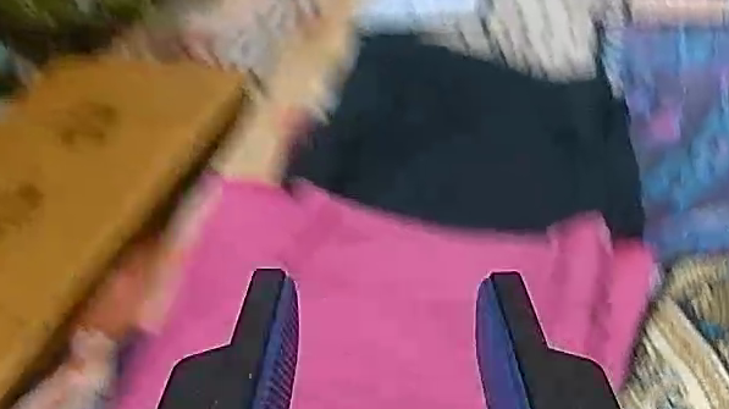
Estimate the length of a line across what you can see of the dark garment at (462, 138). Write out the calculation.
Actual span ≈ 18.8 cm
Endpoints: (335, 109), (637, 179)
Apparent span = √((637 - 335)² + (179 - 109)²) = 310 px
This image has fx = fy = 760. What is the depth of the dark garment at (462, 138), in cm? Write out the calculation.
Depth = focal length × actual span / apparent span = 760 × 18.8 / 310 = 46.1 cm
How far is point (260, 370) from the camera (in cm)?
9.3
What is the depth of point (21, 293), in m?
0.595
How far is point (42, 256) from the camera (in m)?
0.631
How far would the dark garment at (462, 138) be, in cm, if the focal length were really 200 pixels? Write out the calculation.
Depth = focal length × actual span / apparent span = 200 × 18.8 / 310 = 12.1 cm
